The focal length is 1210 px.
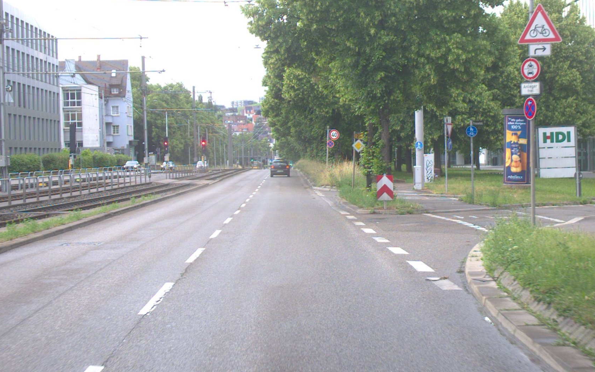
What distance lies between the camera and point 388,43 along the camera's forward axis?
1472 inches

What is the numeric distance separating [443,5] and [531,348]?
28.4 metres

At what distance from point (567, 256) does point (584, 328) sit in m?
4.45

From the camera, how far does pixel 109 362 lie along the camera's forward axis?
30.6ft

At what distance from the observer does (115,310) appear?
12502mm

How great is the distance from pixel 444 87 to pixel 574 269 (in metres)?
29.7

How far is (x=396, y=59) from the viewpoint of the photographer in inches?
1489

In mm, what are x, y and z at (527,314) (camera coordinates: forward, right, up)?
(11580, 2204, -1229)

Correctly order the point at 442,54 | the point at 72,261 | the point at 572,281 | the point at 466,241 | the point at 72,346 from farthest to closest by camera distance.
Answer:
the point at 442,54 → the point at 466,241 → the point at 72,261 → the point at 572,281 → the point at 72,346

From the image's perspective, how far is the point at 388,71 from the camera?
1480 inches

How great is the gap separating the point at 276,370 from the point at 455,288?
20.2 ft

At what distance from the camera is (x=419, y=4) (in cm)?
3692

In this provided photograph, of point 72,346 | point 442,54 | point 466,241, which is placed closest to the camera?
point 72,346

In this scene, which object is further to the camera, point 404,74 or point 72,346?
point 404,74

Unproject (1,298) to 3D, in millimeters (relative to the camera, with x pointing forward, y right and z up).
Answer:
(13432, -3292, -1245)

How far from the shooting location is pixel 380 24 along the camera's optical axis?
37.1 meters

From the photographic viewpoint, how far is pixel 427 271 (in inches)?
667

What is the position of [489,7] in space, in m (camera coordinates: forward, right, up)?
(37.42, 5.96, 5.49)

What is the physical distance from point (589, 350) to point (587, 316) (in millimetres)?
941

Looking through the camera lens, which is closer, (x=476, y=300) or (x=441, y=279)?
(x=476, y=300)

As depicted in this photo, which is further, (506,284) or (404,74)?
(404,74)

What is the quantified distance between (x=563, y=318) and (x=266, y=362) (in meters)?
2.85

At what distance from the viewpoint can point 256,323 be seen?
11709 mm
